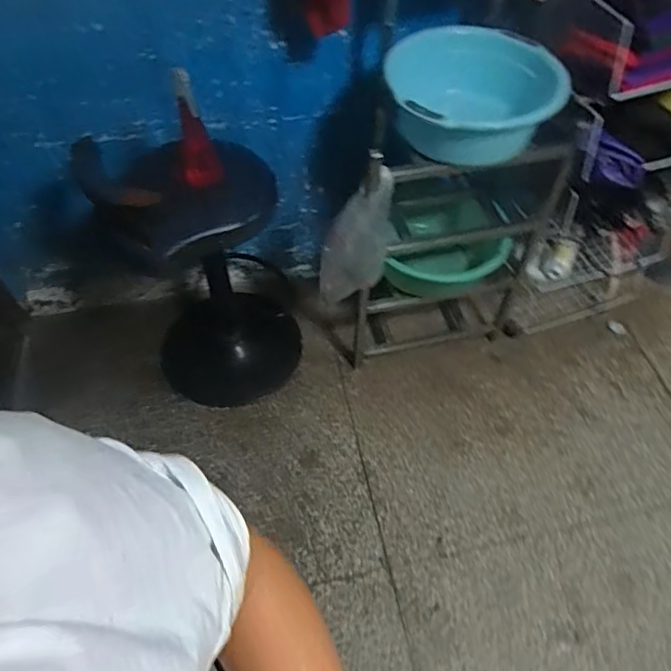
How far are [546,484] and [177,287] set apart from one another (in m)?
1.153

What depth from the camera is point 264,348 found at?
1552mm

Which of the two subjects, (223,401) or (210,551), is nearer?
(210,551)

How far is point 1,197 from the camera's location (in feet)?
4.279

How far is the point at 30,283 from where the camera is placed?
1538 millimetres

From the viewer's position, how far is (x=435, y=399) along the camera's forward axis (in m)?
1.529

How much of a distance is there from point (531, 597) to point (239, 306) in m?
1.055

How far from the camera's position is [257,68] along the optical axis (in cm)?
121.8

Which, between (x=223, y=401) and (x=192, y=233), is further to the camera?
(x=223, y=401)

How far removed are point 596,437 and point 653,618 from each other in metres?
0.434

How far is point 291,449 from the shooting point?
4.698ft

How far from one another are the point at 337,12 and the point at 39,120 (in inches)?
26.39

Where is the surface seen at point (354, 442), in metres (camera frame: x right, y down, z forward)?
(0.051, 0.280, 1.456)

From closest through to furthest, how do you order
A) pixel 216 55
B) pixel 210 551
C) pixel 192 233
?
1. pixel 210 551
2. pixel 192 233
3. pixel 216 55

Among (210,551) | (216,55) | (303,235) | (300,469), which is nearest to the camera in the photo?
(210,551)

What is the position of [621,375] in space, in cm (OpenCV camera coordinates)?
(82.0, 11.5, 159.2)

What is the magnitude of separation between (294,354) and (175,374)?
1.073 feet

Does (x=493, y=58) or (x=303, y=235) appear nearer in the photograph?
(x=493, y=58)

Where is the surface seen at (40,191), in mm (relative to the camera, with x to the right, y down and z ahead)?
(-694, -338, 1307)

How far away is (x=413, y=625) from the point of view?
3.955 ft

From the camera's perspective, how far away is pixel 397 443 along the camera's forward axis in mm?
1457

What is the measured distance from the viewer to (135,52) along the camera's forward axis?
3.712 feet

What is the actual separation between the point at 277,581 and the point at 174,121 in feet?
3.818
